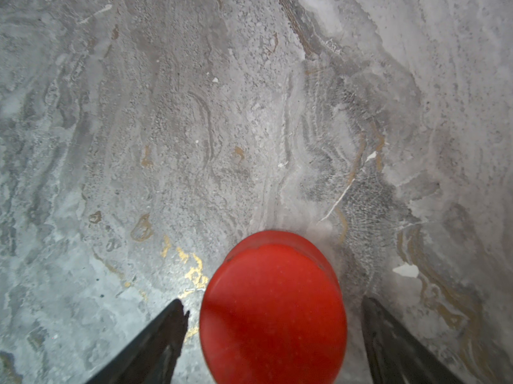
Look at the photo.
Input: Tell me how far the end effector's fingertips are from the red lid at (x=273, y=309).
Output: Approx. 0.009 meters.
